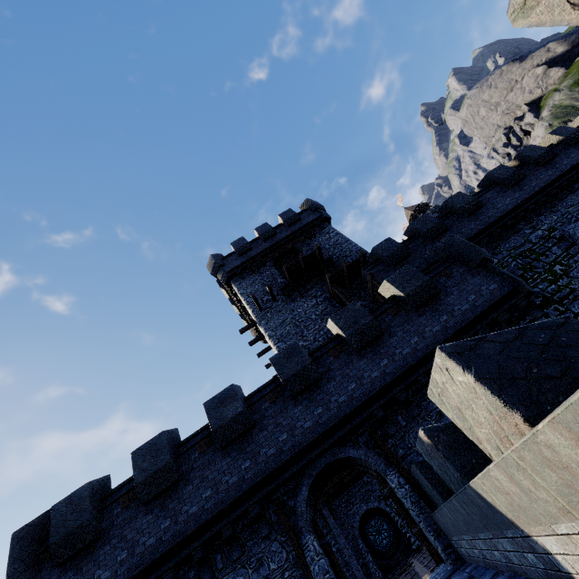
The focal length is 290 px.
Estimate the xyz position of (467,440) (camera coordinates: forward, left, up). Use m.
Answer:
(4.94, -3.03, -2.57)

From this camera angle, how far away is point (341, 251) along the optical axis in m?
22.5

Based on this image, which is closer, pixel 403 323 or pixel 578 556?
pixel 578 556

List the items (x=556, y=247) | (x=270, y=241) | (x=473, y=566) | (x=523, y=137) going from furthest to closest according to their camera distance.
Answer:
(x=523, y=137), (x=270, y=241), (x=556, y=247), (x=473, y=566)

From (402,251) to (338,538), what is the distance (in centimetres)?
1984

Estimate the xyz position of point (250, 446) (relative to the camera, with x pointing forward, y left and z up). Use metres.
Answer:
(10.12, 1.38, -5.49)

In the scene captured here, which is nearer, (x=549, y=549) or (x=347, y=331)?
(x=549, y=549)

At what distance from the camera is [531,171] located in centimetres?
1927

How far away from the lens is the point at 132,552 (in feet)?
29.6

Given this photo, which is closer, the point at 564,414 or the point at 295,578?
the point at 564,414

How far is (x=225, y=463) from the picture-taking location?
9.97 meters

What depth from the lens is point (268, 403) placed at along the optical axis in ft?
35.9

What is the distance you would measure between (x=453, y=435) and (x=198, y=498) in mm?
8527

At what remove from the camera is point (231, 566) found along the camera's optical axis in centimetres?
855

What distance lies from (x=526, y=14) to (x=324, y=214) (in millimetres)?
24862

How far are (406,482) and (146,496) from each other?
8.42 m

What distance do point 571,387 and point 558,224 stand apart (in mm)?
19640

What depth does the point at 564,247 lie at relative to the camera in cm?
1553

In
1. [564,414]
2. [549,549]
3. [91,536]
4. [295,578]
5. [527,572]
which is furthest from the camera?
[91,536]

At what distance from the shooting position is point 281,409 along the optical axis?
10664mm

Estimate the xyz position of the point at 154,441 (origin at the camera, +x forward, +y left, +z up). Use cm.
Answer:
(1062, 496, -559)

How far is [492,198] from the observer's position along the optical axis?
18.6 metres

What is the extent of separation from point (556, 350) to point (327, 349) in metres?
9.15
